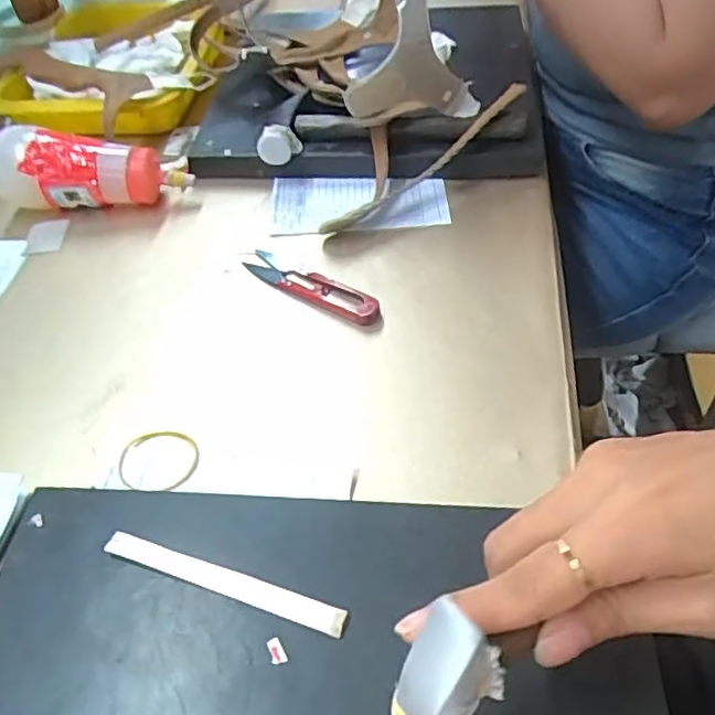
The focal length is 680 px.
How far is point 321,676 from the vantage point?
0.289 m

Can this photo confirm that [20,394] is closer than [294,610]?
No

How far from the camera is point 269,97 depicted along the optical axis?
0.638 meters

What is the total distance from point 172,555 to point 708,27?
1.560 ft

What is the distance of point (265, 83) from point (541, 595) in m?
0.565

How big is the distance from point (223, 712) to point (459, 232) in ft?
1.223

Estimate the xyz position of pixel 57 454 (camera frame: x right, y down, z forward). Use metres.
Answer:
(-0.177, 0.057, 0.400)

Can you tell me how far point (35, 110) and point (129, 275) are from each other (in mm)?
240

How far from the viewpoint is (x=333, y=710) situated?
0.922ft

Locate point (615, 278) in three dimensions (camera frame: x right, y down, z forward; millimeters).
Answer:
(243, -74, 641)

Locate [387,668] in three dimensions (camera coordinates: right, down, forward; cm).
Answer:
(1.3, 13.2, 28.9)

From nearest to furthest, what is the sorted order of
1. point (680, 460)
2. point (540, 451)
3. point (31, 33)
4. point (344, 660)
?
point (680, 460) < point (344, 660) < point (540, 451) < point (31, 33)

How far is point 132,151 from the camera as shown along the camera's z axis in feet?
1.769

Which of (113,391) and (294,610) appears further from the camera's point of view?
(113,391)

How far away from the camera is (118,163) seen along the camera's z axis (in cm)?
54.1

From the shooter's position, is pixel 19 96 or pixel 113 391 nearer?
pixel 113 391

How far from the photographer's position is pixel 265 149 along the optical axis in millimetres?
547

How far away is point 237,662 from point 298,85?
1.648ft

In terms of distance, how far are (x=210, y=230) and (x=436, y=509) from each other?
308mm

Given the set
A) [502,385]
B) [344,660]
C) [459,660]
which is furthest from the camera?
[502,385]

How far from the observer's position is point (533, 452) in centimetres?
38.2

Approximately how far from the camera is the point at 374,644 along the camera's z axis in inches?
11.61

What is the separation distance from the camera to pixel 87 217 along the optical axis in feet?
1.838
